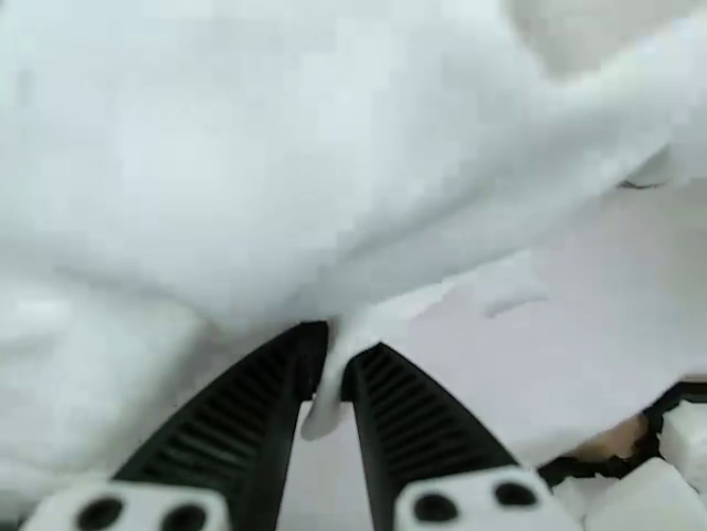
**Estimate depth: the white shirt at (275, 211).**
5.3 inches

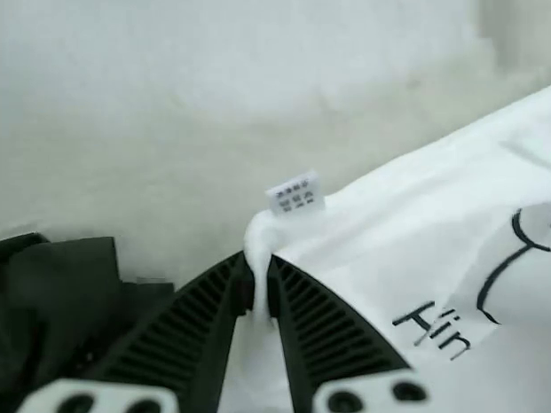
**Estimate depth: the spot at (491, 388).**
8.9 inches

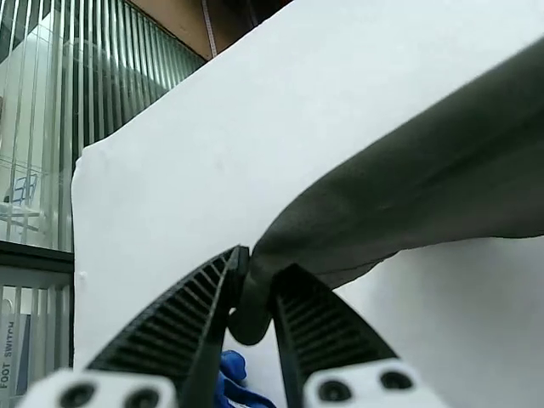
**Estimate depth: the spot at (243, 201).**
17.6 inches

